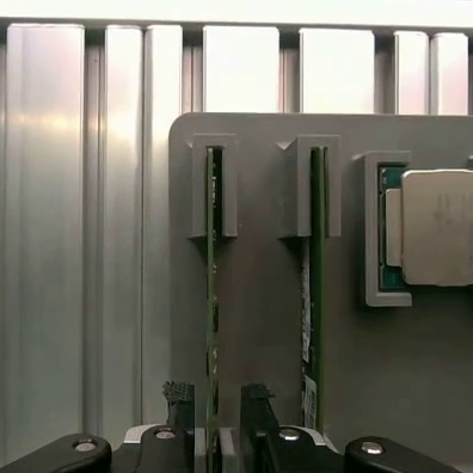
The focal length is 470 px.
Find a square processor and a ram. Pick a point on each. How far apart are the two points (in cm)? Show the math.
Square processor: at (450, 228), depth ≈ 17.3 cm
Ram: at (212, 270), depth ≈ 16.0 cm
Difference across the image ≈ 9.0 cm
Depth difference = 17.3 − 16.0 = 1.3 cm
Total distance = √(difference across the image² + depth difference²) = √(9.0² + 1.3²) = 9.1 cm
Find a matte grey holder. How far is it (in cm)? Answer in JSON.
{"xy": [271, 354], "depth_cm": 18.4}
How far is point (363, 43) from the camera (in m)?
0.194
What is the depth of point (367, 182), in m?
0.176
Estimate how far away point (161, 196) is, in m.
0.190
